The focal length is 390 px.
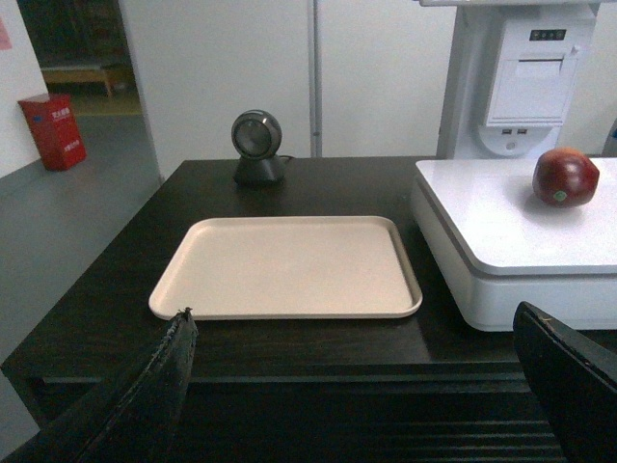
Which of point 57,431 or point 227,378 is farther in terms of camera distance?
point 227,378

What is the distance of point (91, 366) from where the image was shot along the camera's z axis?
1.216 feet

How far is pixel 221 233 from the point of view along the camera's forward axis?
0.583 m

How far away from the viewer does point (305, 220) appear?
601 mm

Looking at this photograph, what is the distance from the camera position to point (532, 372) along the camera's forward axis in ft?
0.302

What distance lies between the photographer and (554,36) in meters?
0.535

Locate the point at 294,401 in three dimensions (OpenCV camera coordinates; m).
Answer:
(-0.022, 0.156, 0.368)

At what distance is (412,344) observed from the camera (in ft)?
1.255

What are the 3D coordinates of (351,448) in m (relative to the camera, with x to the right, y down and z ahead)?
(0.035, 0.220, 0.403)

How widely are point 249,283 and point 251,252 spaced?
74mm

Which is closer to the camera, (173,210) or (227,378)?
(227,378)

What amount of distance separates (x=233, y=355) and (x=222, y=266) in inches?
6.07

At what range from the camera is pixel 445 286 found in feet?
1.488

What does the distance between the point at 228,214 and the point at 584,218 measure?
492 millimetres

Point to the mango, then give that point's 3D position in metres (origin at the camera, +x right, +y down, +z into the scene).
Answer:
(566, 177), at (0.260, -0.064, 0.403)

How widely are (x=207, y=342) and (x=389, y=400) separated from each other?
0.619 feet

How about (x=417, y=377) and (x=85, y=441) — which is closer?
(x=85, y=441)

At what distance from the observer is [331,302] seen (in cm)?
43.6
